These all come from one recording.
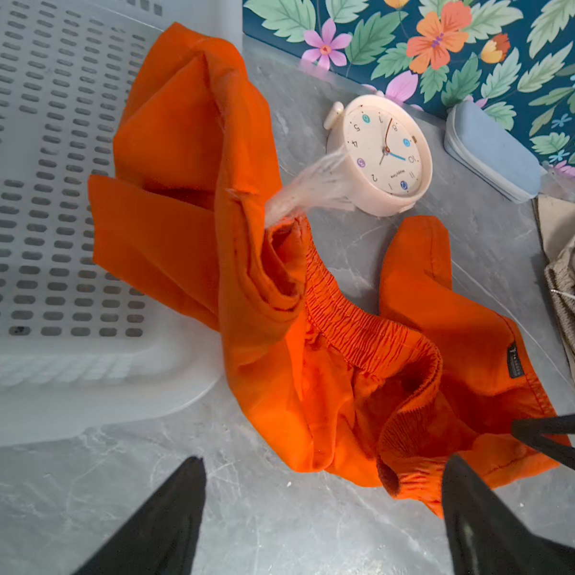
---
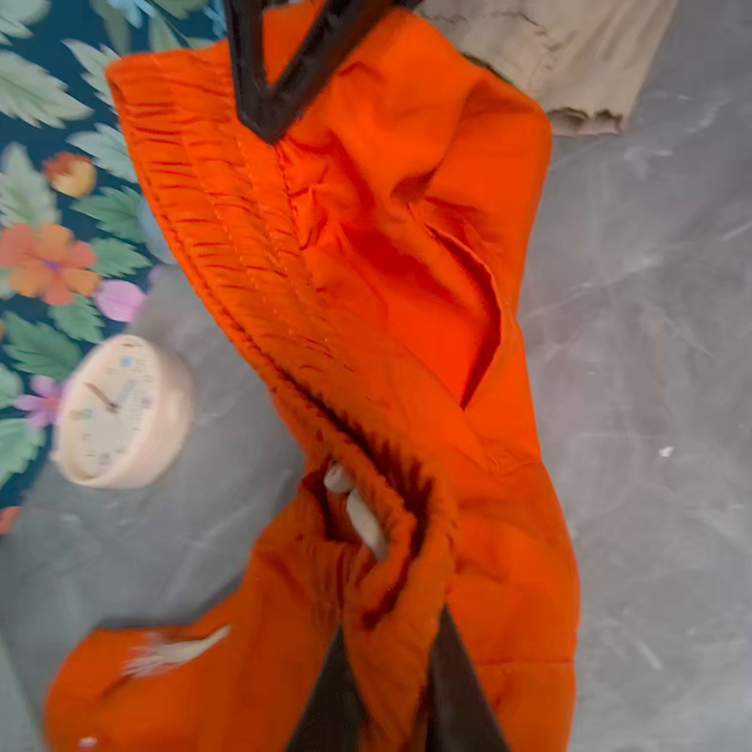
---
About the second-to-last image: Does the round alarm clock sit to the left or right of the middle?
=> right
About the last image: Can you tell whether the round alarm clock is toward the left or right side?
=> left
